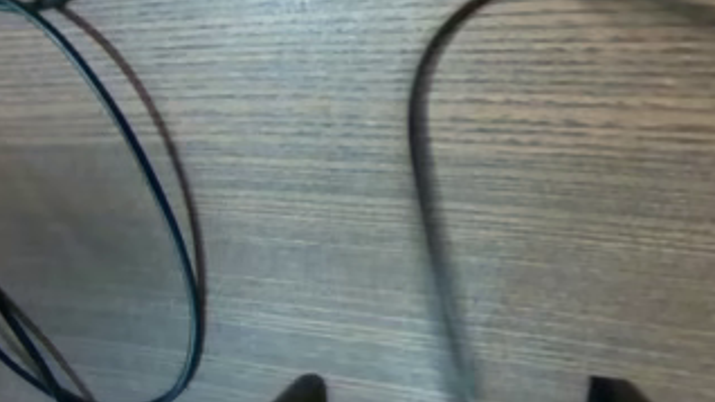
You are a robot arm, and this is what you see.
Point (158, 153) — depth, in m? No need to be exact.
approx. 0.25 m
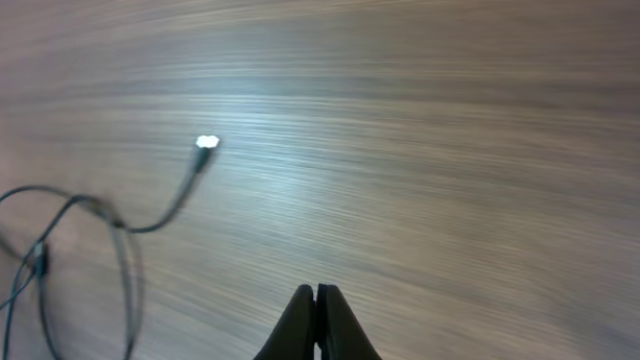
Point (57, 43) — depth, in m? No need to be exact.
approx. 0.35 m
